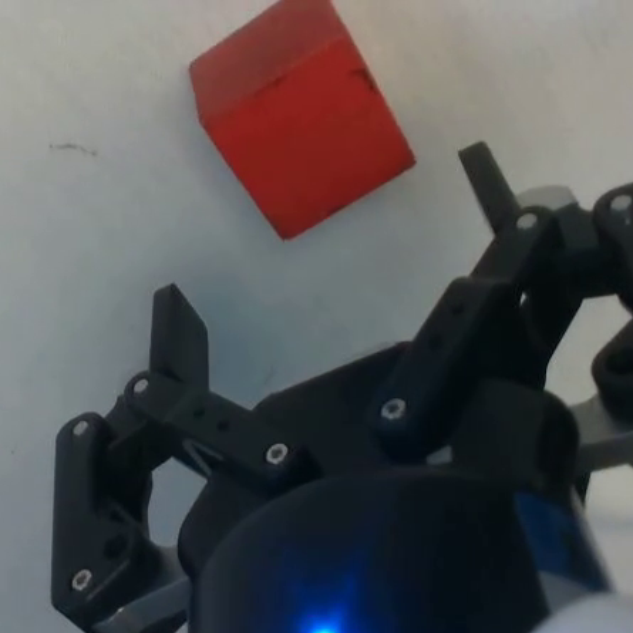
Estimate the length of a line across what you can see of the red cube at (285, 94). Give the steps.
Real size ≈ 6.5 cm
Endpoints: (245, 27), (350, 203)
Apparent size = √((350 - 245)² + (203 - 27)²) = 205 px
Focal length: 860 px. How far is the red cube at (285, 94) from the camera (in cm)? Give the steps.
Depth = focal length × real size / apparent size = 860 × 6.5 / 205 = 27.3 cm
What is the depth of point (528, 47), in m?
0.30
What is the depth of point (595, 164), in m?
0.33
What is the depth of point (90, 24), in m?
0.28
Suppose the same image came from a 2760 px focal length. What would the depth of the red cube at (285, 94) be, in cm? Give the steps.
Depth = focal length × real size / apparent size = 2760 × 6.5 / 205 = 87.5 cm
